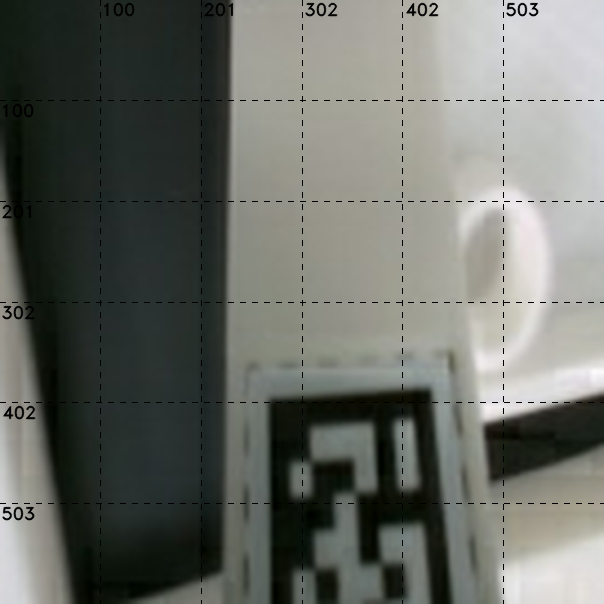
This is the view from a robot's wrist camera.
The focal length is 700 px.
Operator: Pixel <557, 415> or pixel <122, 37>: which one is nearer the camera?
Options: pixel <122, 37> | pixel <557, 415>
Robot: pixel <122, 37>
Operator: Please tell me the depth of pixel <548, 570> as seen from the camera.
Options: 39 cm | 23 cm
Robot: 23 cm
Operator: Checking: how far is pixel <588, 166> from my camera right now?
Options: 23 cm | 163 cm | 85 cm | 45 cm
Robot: 23 cm
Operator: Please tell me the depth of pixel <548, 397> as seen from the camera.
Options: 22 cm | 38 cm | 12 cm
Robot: 22 cm
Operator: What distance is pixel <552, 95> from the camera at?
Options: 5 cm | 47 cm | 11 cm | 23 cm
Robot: 23 cm
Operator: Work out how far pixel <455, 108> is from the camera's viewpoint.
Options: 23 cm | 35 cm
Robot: 23 cm
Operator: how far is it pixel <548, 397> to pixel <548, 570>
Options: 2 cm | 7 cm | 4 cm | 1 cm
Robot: 4 cm
